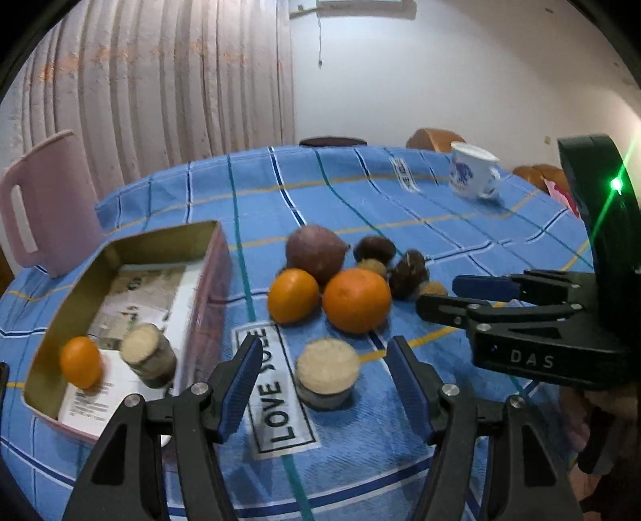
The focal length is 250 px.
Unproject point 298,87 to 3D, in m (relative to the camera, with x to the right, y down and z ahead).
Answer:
(-0.252, -1.966, 2.016)

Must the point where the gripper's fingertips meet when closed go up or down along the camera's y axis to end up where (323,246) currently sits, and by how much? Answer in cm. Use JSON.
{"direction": "up", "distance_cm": 5.7}

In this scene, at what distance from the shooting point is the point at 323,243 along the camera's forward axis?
18.3 centimetres

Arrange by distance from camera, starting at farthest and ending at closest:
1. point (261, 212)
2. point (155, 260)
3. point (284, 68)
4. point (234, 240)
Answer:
point (284, 68) → point (261, 212) → point (234, 240) → point (155, 260)

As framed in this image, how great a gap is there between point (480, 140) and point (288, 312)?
282.4 cm

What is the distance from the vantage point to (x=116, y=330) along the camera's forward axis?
15.6cm

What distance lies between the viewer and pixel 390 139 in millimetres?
2216

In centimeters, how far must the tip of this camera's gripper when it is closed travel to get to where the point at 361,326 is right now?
3.5

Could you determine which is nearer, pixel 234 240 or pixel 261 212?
pixel 234 240

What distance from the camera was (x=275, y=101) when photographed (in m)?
1.800

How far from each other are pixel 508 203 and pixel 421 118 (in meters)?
2.265

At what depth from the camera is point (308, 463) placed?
98 mm

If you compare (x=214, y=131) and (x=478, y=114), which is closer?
(x=214, y=131)

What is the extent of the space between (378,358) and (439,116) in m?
2.677

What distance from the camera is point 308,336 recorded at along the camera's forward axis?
16.6 cm

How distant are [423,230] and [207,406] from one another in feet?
0.942

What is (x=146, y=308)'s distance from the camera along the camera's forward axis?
18.0 centimetres

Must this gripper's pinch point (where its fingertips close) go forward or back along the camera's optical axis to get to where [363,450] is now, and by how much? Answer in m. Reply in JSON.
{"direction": "back", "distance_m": 0.027}

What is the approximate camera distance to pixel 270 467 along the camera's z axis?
0.095 metres

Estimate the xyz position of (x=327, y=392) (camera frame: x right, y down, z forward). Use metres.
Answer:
(0.002, 0.055, 0.108)

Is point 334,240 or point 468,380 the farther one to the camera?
point 334,240

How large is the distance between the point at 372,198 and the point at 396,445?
331 millimetres

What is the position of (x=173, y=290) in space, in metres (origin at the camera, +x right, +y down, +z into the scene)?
(-0.138, 0.014, 0.198)

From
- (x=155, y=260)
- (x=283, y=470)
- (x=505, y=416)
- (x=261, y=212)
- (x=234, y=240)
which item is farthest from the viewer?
(x=261, y=212)

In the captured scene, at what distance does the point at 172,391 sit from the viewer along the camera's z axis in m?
0.124

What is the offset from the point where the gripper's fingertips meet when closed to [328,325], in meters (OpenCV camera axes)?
(0.004, 0.000, 0.043)

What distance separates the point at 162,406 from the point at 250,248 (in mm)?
202
